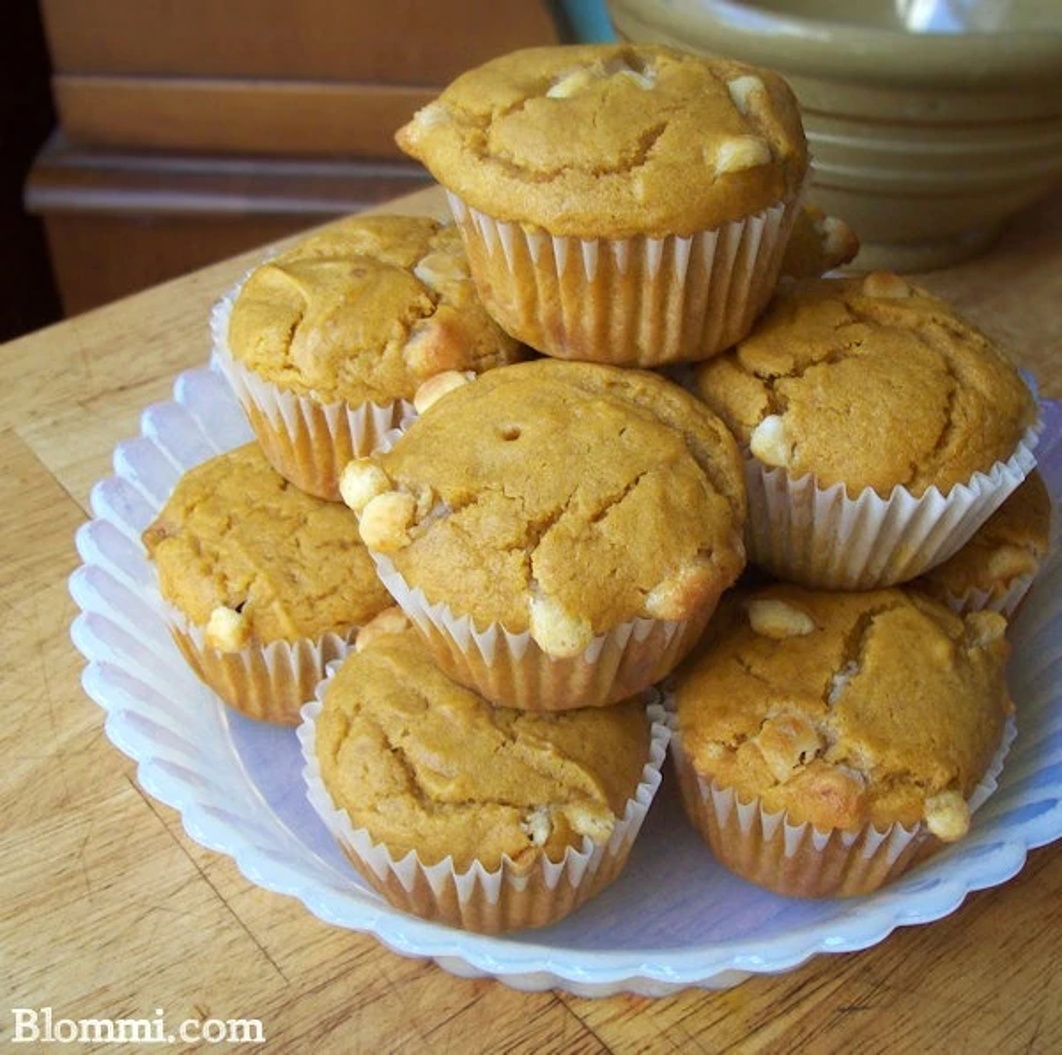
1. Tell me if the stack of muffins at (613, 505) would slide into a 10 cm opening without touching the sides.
no
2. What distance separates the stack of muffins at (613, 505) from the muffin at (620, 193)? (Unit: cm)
~5.8 cm
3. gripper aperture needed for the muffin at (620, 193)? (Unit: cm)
~7.6 cm
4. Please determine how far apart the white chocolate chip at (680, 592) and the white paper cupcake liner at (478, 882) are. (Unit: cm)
~6.5 cm
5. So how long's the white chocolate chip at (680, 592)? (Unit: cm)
~1.4 cm
